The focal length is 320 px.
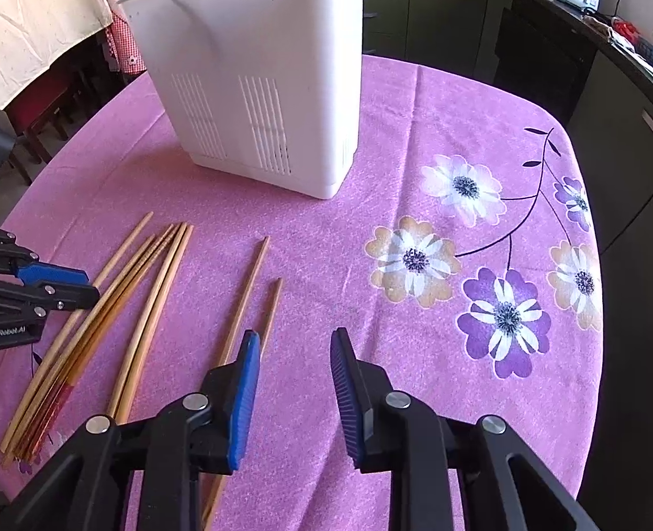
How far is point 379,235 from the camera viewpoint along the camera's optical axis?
0.694 feet

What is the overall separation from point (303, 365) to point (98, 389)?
0.135m

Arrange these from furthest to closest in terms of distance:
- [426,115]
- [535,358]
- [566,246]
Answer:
[426,115], [566,246], [535,358]

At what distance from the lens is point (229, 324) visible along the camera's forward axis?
0.182 metres

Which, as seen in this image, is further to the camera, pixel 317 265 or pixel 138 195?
pixel 138 195

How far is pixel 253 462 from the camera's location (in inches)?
5.66

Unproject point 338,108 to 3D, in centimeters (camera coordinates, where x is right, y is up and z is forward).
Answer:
(0.8, 8.4, 16.0)

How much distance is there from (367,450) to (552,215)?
0.251 metres

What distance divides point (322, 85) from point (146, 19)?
114mm

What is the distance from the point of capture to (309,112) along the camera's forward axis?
0.520 feet

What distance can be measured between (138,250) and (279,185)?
11.5cm

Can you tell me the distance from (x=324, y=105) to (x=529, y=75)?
120.9 cm

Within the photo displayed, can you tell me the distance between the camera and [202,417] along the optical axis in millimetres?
68

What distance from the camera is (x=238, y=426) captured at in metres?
0.069

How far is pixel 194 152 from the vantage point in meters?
0.232

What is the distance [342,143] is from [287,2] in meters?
0.098

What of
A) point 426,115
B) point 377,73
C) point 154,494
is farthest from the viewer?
point 377,73

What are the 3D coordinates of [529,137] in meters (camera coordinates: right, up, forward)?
(0.218, 0.131, 0.271)

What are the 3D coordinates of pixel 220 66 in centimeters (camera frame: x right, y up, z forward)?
(-5.6, 11.1, 14.7)

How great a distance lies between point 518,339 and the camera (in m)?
0.174

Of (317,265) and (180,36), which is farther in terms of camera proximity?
(317,265)

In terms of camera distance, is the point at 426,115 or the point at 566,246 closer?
the point at 566,246

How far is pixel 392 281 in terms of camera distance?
7.68 inches
